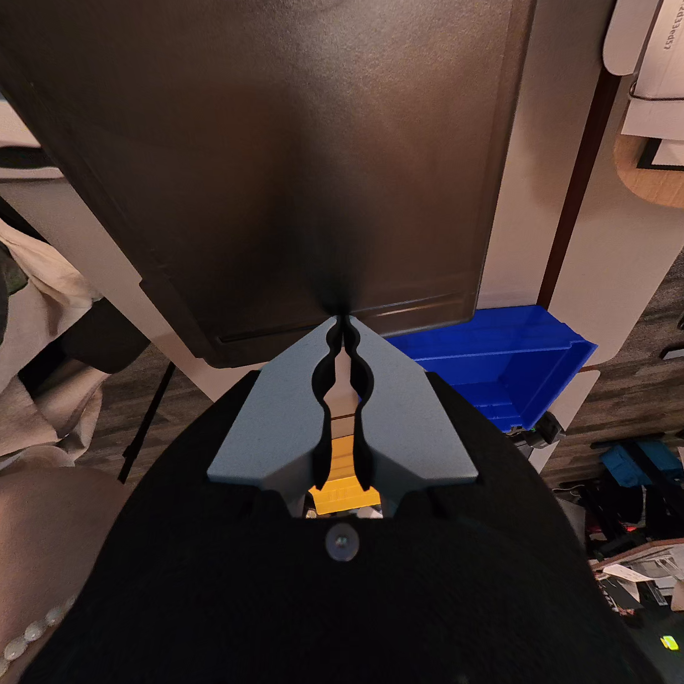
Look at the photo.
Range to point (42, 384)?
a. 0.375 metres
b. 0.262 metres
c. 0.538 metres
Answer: c
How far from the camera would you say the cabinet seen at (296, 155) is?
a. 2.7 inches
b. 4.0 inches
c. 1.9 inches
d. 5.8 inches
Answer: b
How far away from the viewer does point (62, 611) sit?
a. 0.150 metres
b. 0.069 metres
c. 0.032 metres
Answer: a
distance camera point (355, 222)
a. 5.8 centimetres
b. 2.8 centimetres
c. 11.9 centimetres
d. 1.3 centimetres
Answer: c
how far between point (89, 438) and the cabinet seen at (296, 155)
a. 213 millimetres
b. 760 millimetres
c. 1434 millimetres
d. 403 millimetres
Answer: b
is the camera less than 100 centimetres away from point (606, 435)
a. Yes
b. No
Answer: b
